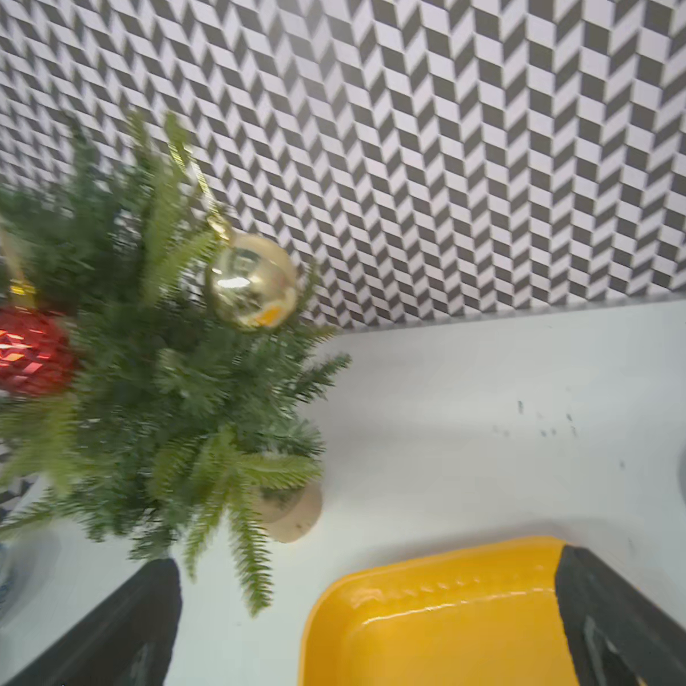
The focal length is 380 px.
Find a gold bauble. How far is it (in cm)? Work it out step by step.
Location: (251, 272)
Endpoints: (207, 280), (297, 280)
Size in the image = 297 - 207 = 90 px
Actual size ≈ 5.5 cm
Depth = focal length · actual size / size in the image = 380 · 5.5 / 90 = 23.2 cm
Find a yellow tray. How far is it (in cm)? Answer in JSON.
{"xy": [453, 618], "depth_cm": 33.9}
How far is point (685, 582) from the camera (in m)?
0.310
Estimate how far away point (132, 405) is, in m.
0.257
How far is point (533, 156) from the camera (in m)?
0.434
